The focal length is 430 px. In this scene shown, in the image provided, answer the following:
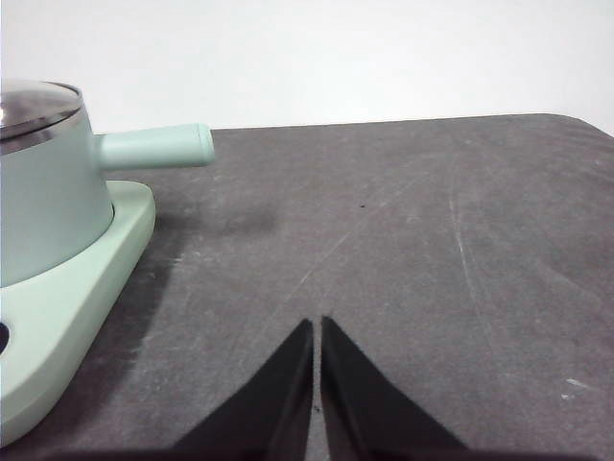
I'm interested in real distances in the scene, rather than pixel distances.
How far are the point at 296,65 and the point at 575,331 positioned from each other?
53.6cm

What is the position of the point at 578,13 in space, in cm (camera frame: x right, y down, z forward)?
(39.5, -32.3, 64.8)

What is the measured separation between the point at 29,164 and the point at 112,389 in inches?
5.66

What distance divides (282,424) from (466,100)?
72.5 centimetres

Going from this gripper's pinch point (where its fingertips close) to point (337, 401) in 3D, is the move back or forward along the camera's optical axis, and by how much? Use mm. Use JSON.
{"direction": "back", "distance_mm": 32}

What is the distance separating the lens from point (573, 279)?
0.346 meters

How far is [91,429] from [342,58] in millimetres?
592

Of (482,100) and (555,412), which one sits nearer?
(555,412)

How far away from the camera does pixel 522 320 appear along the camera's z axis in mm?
308

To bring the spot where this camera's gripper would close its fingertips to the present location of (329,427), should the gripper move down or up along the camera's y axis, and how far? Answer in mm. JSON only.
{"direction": "down", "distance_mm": 19}

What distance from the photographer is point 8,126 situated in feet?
0.795

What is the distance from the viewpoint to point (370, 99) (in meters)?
0.702

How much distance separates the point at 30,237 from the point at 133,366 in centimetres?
10.3

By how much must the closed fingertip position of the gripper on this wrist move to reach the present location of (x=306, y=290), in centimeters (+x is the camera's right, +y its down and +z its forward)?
(-0.8, 1.9, 22.1)

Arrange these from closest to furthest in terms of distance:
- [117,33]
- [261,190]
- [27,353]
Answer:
1. [27,353]
2. [261,190]
3. [117,33]

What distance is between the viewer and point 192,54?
2.161 feet

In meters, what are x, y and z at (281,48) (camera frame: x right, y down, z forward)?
(-0.050, -0.274, 0.659)

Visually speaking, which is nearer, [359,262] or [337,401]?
[337,401]

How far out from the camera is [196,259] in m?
0.386

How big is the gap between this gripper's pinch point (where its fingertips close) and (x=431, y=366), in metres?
0.178

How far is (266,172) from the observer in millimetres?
553

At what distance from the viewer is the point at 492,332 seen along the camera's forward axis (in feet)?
0.980

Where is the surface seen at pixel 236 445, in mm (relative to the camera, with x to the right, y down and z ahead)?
(-12, 33, 67)

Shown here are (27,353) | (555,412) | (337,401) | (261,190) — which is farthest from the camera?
(261,190)

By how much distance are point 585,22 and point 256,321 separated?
2.239ft

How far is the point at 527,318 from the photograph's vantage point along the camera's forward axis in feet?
1.018

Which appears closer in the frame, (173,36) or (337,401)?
(337,401)
